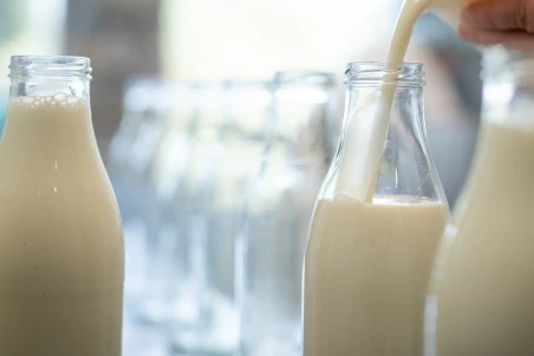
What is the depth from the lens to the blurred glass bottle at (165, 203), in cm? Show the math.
Edges: (180, 83), (151, 322)
Actual span across the view ≈ 34.8 cm
Apparent span = √((180 - 151)² + (322 - 83)²) = 241 px
Focal length ≈ 840 px
Distance = focal length · actual span / apparent span = 840 · 34.8 / 241 = 121.3 cm
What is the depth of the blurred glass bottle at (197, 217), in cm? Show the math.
Edges: (207, 84), (180, 351)
Actual span across the view ≈ 36.5 cm
Apparent span = √((207 - 180)² + (351 - 84)²) = 268 px
Distance = focal length · actual span / apparent span = 840 · 36.5 / 268 = 114.4 cm
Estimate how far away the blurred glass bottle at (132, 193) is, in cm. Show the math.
Edges: (157, 79), (126, 308)
Actual span across the view ≈ 37.5 cm
Apparent span = √((157 - 126)² + (308 - 79)²) = 231 px
Distance = focal length · actual span / apparent span = 840 · 37.5 / 231 = 136.4 cm
